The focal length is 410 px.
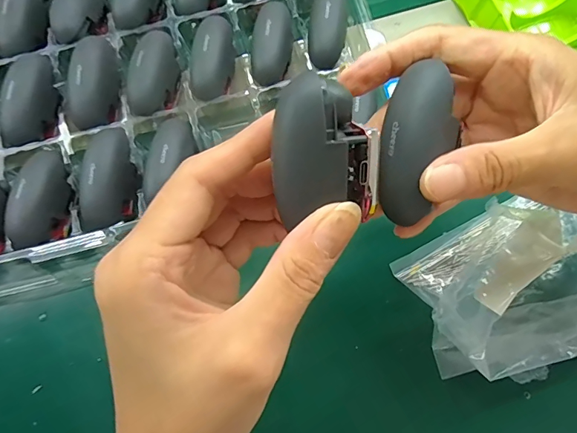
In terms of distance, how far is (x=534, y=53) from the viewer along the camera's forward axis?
0.15m

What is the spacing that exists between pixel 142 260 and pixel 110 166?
16.3cm

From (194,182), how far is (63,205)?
18.3cm

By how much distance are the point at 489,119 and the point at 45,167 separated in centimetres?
27.2

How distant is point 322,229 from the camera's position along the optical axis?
14.3 centimetres

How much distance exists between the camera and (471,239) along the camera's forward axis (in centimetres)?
26.8

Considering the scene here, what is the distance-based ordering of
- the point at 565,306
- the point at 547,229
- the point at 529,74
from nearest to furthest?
the point at 529,74, the point at 547,229, the point at 565,306

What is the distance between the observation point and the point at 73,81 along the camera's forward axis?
28.7cm

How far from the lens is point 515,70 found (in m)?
0.16

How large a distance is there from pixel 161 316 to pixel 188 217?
34 mm

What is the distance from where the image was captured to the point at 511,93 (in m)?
0.17

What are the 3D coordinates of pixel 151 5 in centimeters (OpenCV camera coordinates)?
(-10.0, -15.6, 31.7)

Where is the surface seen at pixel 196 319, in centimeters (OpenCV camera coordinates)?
(-3.1, 3.5, 14.4)

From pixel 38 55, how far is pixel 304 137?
10.14 inches

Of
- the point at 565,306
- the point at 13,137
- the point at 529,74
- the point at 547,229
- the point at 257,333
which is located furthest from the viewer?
the point at 13,137

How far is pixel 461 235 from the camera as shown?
27.9 centimetres

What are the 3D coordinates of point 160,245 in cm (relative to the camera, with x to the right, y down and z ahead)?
(-4.2, 1.0, 14.3)

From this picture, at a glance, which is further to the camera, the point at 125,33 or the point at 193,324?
the point at 125,33

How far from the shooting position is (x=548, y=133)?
0.14 meters

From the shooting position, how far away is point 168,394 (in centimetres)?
13.8

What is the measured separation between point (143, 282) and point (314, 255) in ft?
0.18

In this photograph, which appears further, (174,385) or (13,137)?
(13,137)
